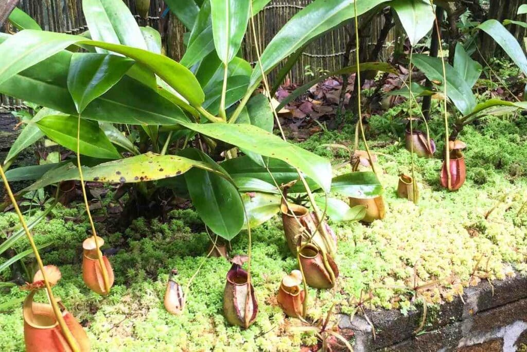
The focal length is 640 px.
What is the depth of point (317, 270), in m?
1.13
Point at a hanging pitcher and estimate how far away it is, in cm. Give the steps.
Pixel: (239, 298)
Edges: (234, 261), (243, 327)
Apparent size = sqrt((243 - 234)^2 + (327 - 261)^2) = 67 px
Real size ≈ 11.1 cm
Distance = focal length * real size / apparent size = 640 * 11.1 / 67 = 106.0 cm
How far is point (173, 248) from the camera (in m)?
1.26
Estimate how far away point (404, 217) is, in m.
1.36
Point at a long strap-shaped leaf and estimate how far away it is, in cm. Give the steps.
Pixel: (123, 170)
Edges: (17, 194), (208, 165)
Apparent size = sqrt((208 - 17)^2 + (194 - 165)^2) = 193 px
Real size ≈ 31.4 cm
Distance = focal length * real size / apparent size = 640 * 31.4 / 193 = 104.1 cm
